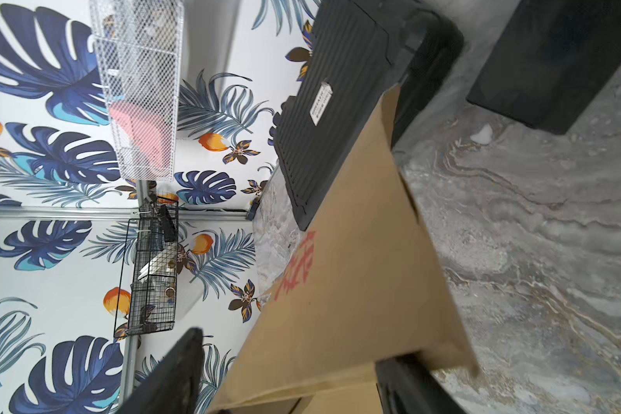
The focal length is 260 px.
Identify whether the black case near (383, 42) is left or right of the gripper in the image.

right

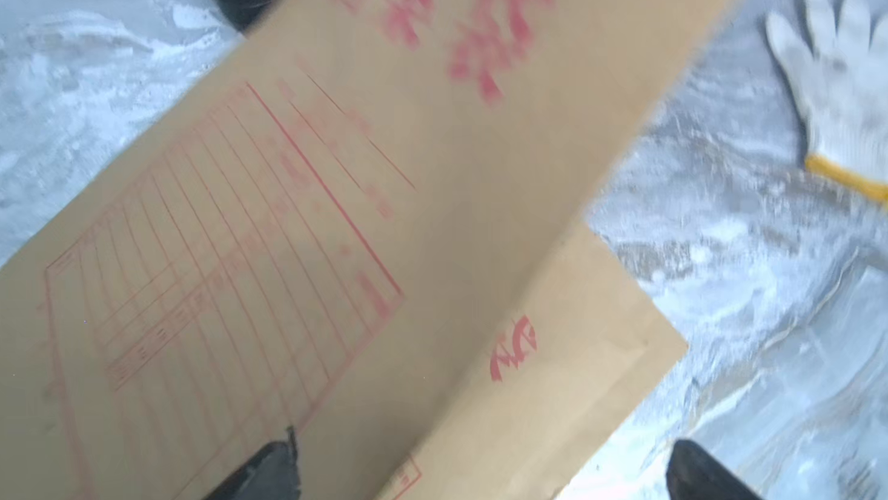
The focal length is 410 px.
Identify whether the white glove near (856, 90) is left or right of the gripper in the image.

right

